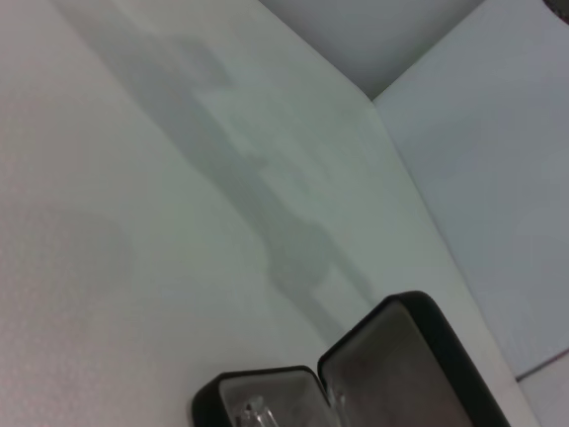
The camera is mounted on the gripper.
What distance is the spot at pixel 517,178 from the camera at? (Unit: centimetres) Just the number.
55.7
Where along the depth axis is the spot at pixel 227,63, counting from the camera? (Unit: centimetres) Just the number.
46.7
For the log: distance between the spot at pixel 227,63 and the case at 388,378? (Unit: centimetres) Just the number.
30.9
Between the spot at pixel 247,10 and the spot at pixel 428,214, what's the distance? (Unit: centimetres) Just the number.
27.3
Determine the additional camera distance of the spot at pixel 247,10 over the case at 388,378. (Unit: centimetres) Just the number.
35.8
Is the separation between the spot at pixel 11,80 and the camera under 60 centimeters? (Y/N)
Y.
Please give distance of the spot at pixel 11,80 from the spot at pixel 510,153. (Unit: centimetres) Just the number.
45.2
Need depth of the spot at pixel 468,213 from the camera. (Unit: centimetres) Just the number.
58.4
